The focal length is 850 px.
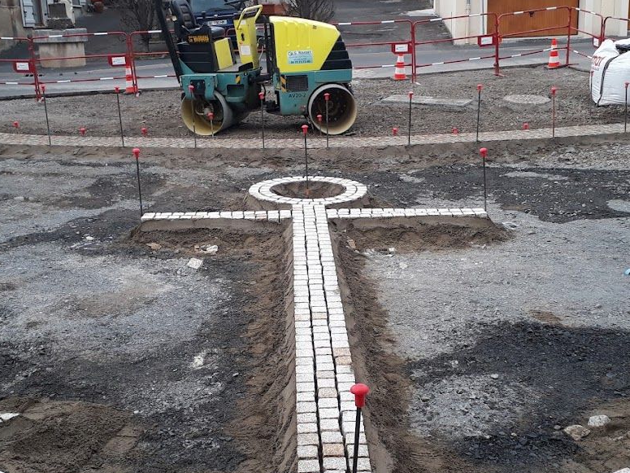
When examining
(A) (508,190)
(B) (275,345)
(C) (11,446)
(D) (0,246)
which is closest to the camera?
(C) (11,446)

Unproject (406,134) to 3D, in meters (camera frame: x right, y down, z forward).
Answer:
(1.31, -1.45, 12.22)

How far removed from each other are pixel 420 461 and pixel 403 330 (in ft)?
5.51

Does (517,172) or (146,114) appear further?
(146,114)

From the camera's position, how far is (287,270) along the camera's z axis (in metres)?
6.70

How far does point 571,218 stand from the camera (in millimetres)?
8251

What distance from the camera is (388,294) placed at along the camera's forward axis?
6.46 metres

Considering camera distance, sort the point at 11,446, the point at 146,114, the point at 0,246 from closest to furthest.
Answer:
1. the point at 11,446
2. the point at 0,246
3. the point at 146,114

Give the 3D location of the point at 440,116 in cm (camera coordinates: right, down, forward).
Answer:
(199, -190, 1357)

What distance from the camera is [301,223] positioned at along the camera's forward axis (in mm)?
7661

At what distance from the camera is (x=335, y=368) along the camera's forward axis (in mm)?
4859

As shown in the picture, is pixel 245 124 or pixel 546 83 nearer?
pixel 245 124

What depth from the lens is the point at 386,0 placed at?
37.9m

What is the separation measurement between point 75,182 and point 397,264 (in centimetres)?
477

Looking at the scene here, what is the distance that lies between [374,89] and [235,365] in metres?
11.3

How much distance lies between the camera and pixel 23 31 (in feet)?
84.5

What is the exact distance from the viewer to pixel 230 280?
6845mm

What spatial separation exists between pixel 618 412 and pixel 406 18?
26.1 meters

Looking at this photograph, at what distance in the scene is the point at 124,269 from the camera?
7075 mm

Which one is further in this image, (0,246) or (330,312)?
(0,246)

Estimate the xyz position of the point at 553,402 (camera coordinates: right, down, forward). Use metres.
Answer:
(1.34, 0.93, 4.70)

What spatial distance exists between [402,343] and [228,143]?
6.83 meters

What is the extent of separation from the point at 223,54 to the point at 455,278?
20.1 ft
